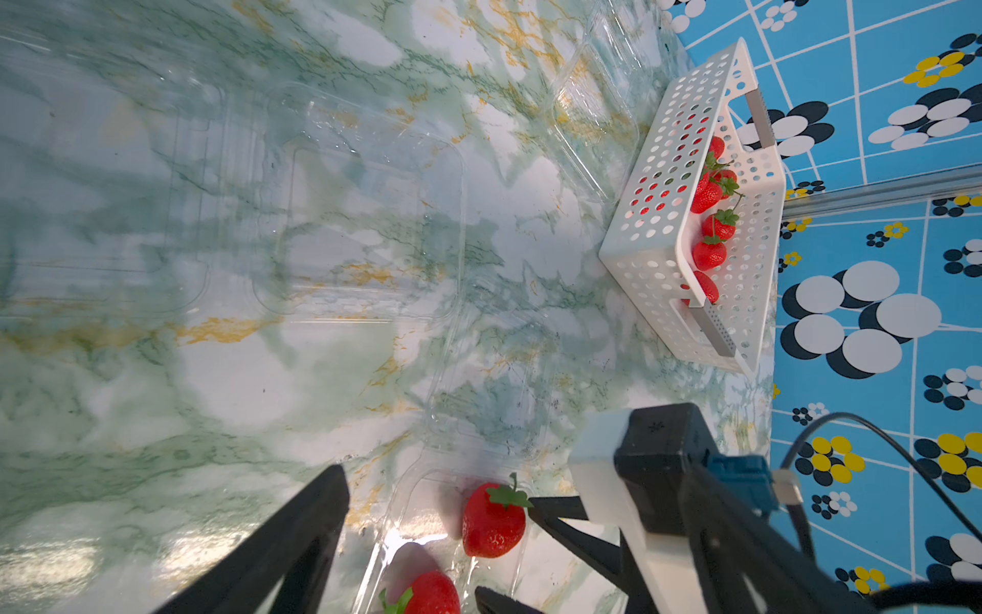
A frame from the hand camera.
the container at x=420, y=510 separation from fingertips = 6 inches.
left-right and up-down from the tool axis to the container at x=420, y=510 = Left 2 inches, down 5 inches.
